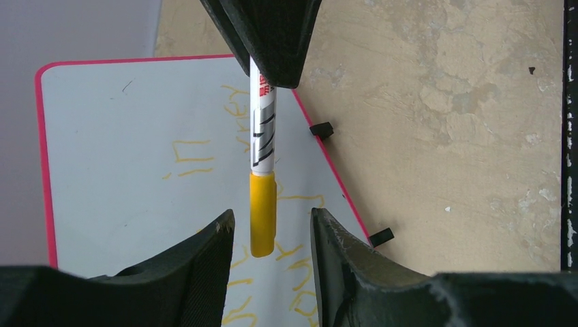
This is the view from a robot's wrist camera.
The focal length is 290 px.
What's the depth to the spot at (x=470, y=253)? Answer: 31.3 cm.
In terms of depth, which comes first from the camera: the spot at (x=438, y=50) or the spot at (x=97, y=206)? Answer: The spot at (x=97, y=206).
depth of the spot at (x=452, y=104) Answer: 33.9 cm.
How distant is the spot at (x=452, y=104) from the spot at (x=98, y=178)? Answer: 38.9 cm.
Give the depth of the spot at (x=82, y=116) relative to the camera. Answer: 30.9 cm.
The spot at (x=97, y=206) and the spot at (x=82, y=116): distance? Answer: 10.6 cm.
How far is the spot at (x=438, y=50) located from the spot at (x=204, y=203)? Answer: 32.8 cm.
